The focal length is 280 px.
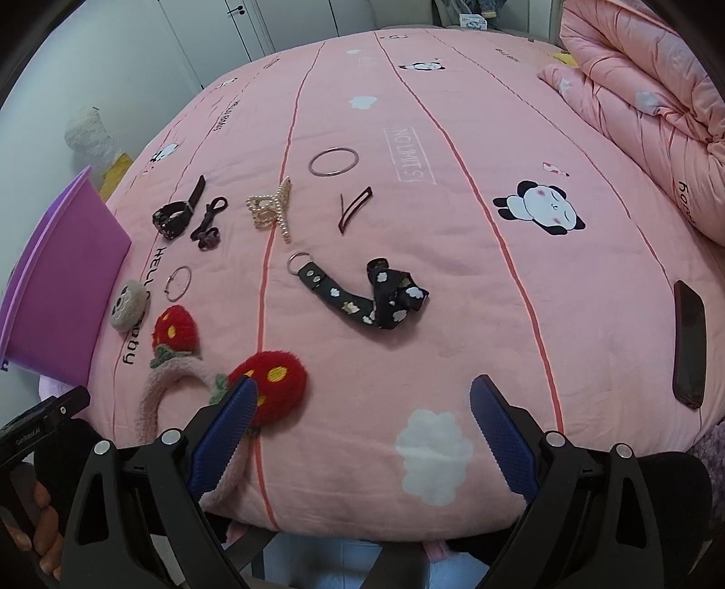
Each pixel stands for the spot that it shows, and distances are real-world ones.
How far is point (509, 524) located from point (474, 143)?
46.3 cm

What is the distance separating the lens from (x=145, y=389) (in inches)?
8.61

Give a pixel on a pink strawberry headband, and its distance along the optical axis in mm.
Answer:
(217, 376), 207 mm

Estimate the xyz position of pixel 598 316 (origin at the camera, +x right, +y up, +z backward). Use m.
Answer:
(0.228, -0.007, -0.201)

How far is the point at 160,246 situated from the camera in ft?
1.19

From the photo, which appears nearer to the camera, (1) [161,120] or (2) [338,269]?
(2) [338,269]

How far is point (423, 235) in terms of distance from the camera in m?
0.27

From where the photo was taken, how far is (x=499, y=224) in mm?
266

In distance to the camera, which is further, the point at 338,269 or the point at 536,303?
the point at 338,269

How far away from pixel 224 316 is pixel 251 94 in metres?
0.78

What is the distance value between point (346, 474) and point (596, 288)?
0.966 ft

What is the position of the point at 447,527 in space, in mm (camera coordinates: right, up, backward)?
(66, -174, -165)

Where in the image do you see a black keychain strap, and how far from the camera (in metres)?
(384, 299), 0.207 metres

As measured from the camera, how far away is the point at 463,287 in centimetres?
24.1

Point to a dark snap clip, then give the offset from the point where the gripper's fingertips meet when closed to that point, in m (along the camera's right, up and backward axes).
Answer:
(356, 209), offset (-0.010, 0.150, -0.172)

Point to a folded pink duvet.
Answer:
(648,91)

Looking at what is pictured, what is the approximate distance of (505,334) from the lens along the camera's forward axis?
215mm

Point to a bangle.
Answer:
(334, 162)

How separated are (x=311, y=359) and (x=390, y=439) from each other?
0.311ft

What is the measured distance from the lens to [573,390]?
179 mm

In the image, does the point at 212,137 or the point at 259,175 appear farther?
the point at 212,137

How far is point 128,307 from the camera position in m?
0.27

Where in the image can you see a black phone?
(688,338)
